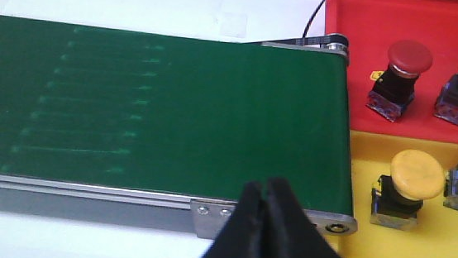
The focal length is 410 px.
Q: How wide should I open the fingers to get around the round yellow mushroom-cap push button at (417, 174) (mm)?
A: 37 mm
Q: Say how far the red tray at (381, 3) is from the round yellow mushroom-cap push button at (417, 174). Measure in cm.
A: 29.2 cm
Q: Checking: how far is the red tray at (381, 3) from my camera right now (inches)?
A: 20.4 in
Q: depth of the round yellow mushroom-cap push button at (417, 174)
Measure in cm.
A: 28.7 cm
